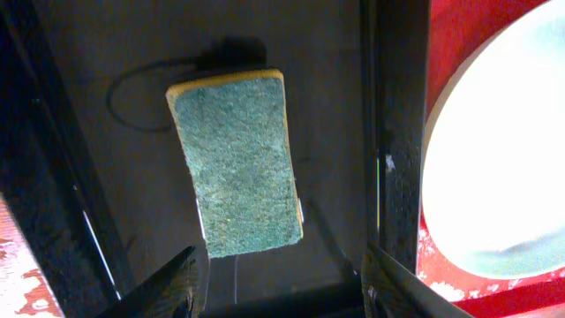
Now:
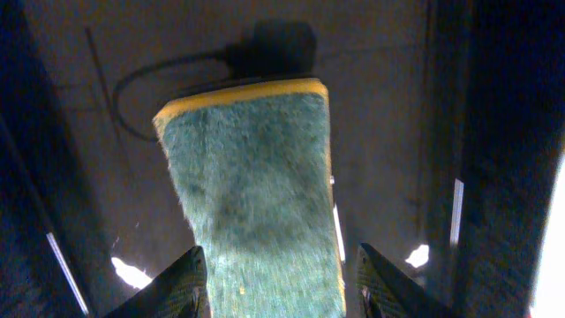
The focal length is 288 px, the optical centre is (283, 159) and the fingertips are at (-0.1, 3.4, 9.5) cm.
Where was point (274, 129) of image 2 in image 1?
[249, 101]
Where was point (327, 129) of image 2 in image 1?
[283, 100]
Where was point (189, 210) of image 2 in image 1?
[191, 159]
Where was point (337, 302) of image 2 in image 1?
[296, 224]
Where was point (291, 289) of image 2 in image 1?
[263, 215]
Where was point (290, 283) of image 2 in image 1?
[262, 211]
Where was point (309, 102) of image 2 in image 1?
[271, 83]
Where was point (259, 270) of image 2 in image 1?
[241, 204]
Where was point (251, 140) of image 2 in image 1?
[234, 108]
